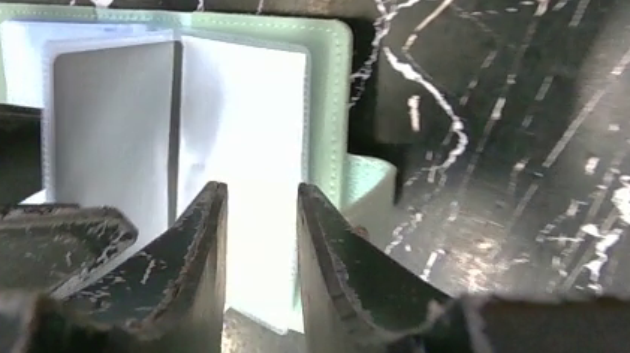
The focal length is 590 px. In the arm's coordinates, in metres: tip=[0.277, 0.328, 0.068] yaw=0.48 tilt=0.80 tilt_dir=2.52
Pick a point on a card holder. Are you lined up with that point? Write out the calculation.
Card holder: pixel (235, 120)
Going straight down, the gripper lands at: (316, 168)
Offset right in the picture ≈ -0.029 m
Offset up in the picture ≈ 0.013 m
Picture right, in the arm's axes = (cos(yaw), sin(yaw)) = (cos(0.48), sin(0.48)) = (0.887, 0.462)
Picture up, in the arm's axes = (-sin(yaw), cos(yaw)) = (-0.462, 0.887)
Move = offset right * picture right + offset up * picture up = -0.029 * (0.887, 0.462) + 0.013 * (-0.462, 0.887) = (-0.032, -0.002) m
Goal = tip + move = (0.277, 0.328) + (-0.032, -0.002) = (0.245, 0.326) m
Length of the move = sqrt((-0.032)^2 + (-0.002)^2) = 0.032 m
Lined up (within 0.02 m)? 0.032 >= 0.02, so no
